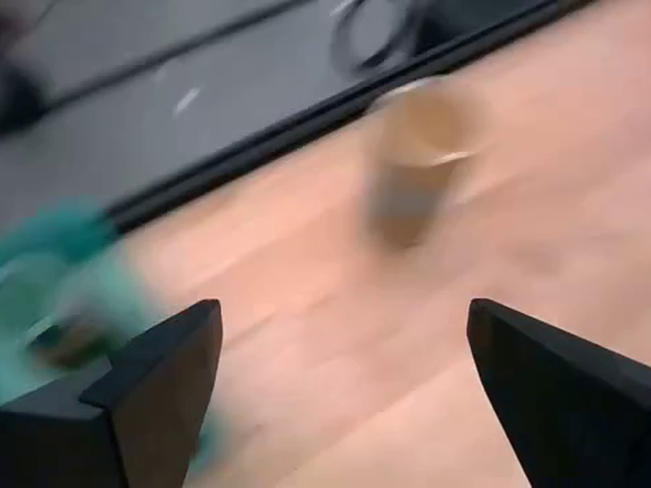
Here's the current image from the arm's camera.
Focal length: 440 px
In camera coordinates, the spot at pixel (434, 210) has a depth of 0.287 meters.
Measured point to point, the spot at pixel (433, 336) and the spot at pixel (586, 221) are 0.158 meters apart.
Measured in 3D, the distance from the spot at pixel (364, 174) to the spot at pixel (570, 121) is 0.191 meters.
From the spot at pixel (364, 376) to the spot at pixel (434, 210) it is 0.119 meters.
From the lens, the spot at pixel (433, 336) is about 0.310 meters away.
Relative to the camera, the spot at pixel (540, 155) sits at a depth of 0.378 meters.
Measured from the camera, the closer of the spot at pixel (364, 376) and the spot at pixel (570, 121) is the spot at pixel (364, 376).
